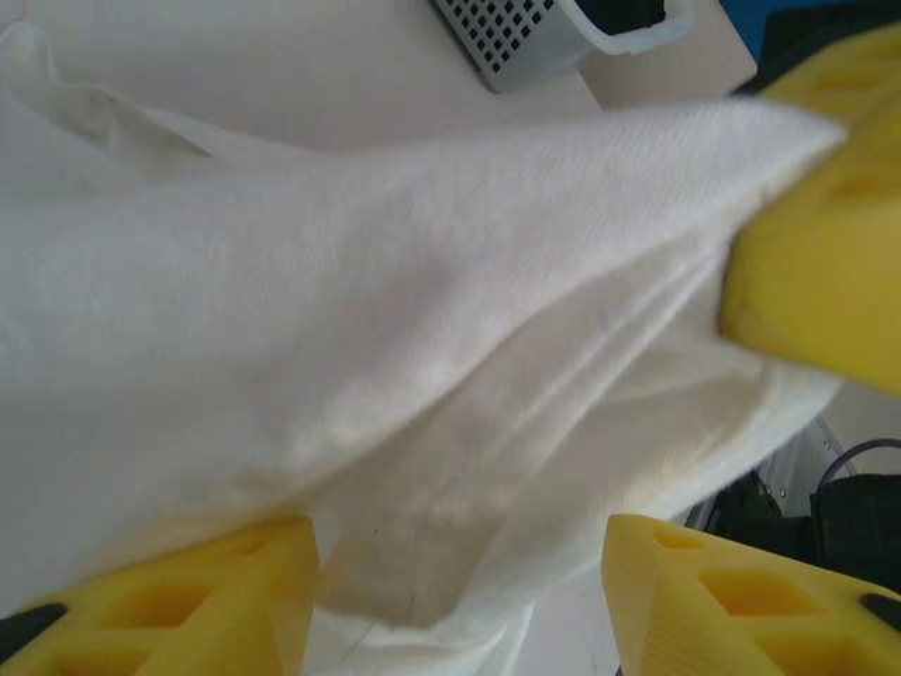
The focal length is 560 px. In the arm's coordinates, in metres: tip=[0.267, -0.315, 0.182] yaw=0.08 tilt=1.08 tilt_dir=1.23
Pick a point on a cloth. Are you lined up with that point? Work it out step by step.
Cloth: pixel (445, 348)
Where the gripper would land if lowered straight down: (460, 543)
Gap right in the image ≈ -0.021 m
Gap up in the image ≈ 0.020 m
Image right, in the arm's axes = (cos(yaw), sin(yaw)) = (cos(0.08), sin(0.08)) = (0.997, 0.080)
Image up, in the arm's axes = (-sin(yaw), cos(yaw)) = (-0.080, 0.997)
Move = gap right * image right + gap up * image up = -0.021 * (0.997, 0.080) + 0.020 * (-0.080, 0.997) = (-0.023, 0.018) m
Target = tip + move = (0.267, -0.315) + (-0.023, 0.018) = (0.244, -0.297) m
Length of the move = sqrt((-0.023)^2 + 0.018^2) = 0.029 m
Lined up (within 0.02 m)? 0.029 >= 0.02, so no
